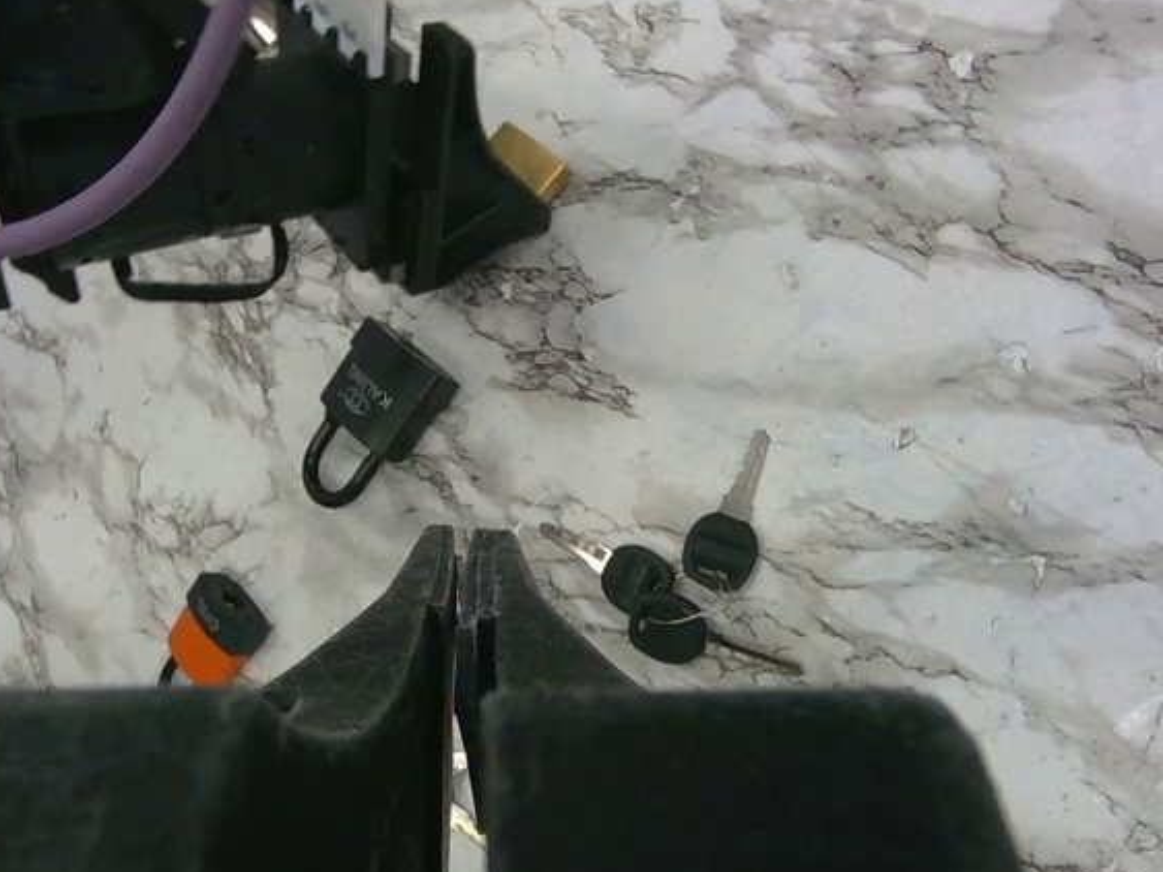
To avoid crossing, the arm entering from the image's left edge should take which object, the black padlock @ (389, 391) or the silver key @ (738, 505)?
the black padlock
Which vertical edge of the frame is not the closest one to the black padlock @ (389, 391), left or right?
right
